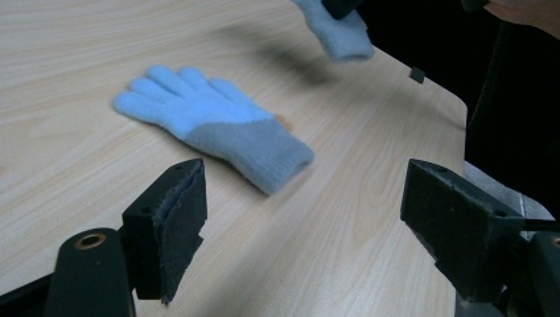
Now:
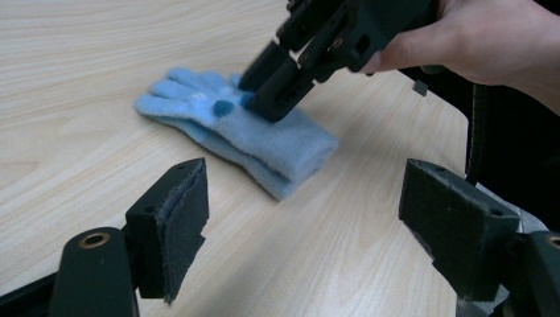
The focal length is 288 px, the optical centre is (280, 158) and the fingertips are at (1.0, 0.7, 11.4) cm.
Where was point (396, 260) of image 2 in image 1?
[392, 256]
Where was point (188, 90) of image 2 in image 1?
[166, 89]
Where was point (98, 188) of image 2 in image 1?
[72, 192]
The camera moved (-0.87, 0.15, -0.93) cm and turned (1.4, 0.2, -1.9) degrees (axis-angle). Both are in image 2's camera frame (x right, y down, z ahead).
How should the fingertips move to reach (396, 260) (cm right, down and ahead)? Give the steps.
In image 1: (392, 256)
Lens distortion: small
Without the rotation = (392, 256) rotated by (-1.4, -0.2, 1.9) degrees = (388, 267)
Shift in x = 388 - 396 = -8 px, too small to triangulate
Depth by eye ~ 19.0 cm
Right of the camera ~ 7.8 cm
Down from the camera ~ 6.8 cm
From the fingertips = (right, down, depth) - fingertips = (7.8, 6.8, 19.0) - (1.0, 0.7, 11.4) = (6.8, 6.1, 7.6) cm
If I closed now, would that point be between the fingertips? no
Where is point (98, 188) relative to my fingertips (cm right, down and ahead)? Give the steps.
In image 1: (72, 192)
Lens distortion: small
Without the rotation = (72, 192) rotated by (-1.4, -0.2, 1.9) degrees = (69, 192)
Shift in x = 69 - 98 = -29 px
Pixels from centre = 69 - 280 = -211 px
Depth = (focal length * move right - pixels from centre * move ahead) / shift = (288 * (-0.87) - (-211) * (-0.93)) / (-29) = (-250.56 - 196.23) / (-29) = -446.79 / (-29) = 15.4 cm
Right of the camera = (x - centre x) * depth / focal length = (98 - 280) * 15.4 / 288 = -9.7 cm
Down from the camera = (y - centre y) * depth / focal length = (188 - 158) * 15.4 / 288 = 1.6 cm
From the fingertips = (right, down, depth) - fingertips = (-9.7, 1.6, 15.4) - (1.0, 0.7, 11.4) = (-10.7, 0.9, 4.0) cm
If I closed now, would that point be between the fingertips? no
